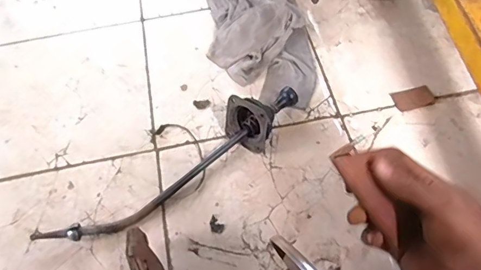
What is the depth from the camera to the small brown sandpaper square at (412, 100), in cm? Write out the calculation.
Opposite edges: (394, 103), (433, 93)
Real size across the line of sight ≈ 9.0 cm
Apparent size = sqrt((433 - 394)^2 + (103 - 93)^2) = 40 px
Focal length ≈ 430 px
Depth = focal length * real size / apparent size = 430 * 9.0 / 40 = 96.8 cm
